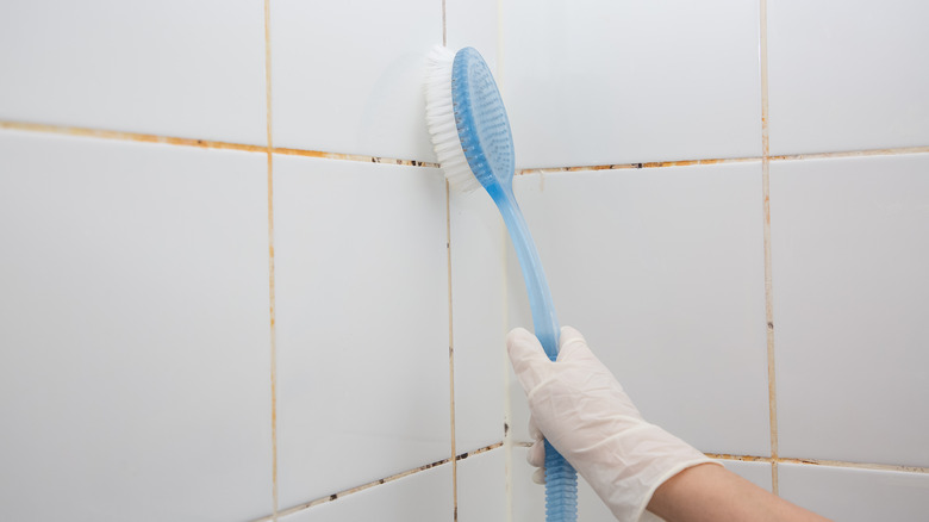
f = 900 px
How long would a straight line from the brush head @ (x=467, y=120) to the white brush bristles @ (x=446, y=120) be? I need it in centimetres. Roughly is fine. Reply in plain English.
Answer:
Around 2 cm, point to point.
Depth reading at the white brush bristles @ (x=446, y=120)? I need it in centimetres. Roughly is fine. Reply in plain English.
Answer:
Its depth is about 59 cm.
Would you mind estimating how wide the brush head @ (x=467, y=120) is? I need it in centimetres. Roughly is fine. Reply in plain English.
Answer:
That'd be about 5 cm.
